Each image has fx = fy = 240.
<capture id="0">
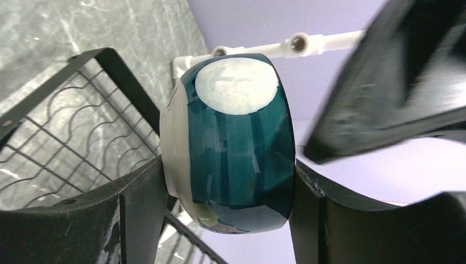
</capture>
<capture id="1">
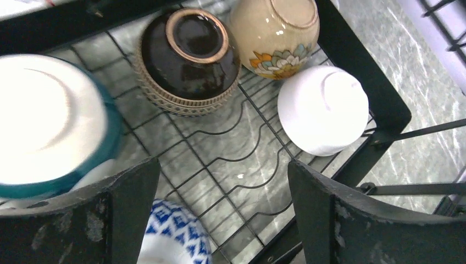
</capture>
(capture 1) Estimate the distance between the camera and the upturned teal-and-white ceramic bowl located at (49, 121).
The range from the camera to the upturned teal-and-white ceramic bowl located at (49, 121) is 15.1 centimetres.
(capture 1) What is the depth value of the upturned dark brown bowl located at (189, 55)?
The upturned dark brown bowl located at (189, 55) appears at a camera distance of 19.8 centimetres.
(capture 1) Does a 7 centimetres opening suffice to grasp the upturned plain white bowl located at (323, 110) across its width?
no
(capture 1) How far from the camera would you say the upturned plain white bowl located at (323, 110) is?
The camera sees the upturned plain white bowl located at (323, 110) at a depth of 24.6 centimetres.
